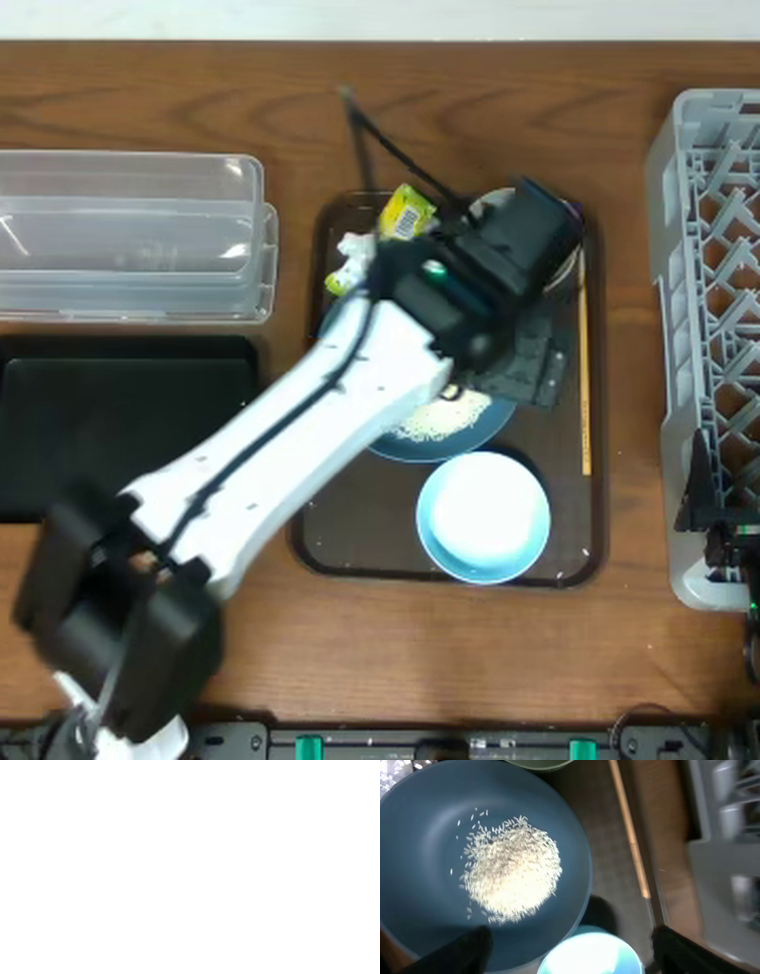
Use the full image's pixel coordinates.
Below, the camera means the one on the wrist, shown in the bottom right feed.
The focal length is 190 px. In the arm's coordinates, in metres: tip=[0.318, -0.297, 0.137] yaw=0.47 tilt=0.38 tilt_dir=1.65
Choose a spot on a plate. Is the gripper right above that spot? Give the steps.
Plate: at (416, 879)
Going straight down, the gripper lands at: (553, 883)
Offset right in the image ≈ -0.150 m
Offset up in the image ≈ 0.007 m
Image right, in the arm's axes = (cos(yaw), sin(yaw)) = (cos(0.47), sin(0.47)) = (0.892, 0.453)
Image up, in the arm's axes = (-sin(yaw), cos(yaw)) = (-0.453, 0.892)
Move = offset right × image right + offset up × image up = -0.150 × (0.892, 0.453) + 0.007 × (-0.453, 0.892) = (-0.137, -0.062) m
Goal = tip + move = (0.318, -0.297) + (-0.137, -0.062) = (0.181, -0.359) m
Length of the move = √((-0.137)² + (-0.062)²) = 0.150 m
Lined up (within 0.02 m)? 0.150 ≥ 0.02, so no
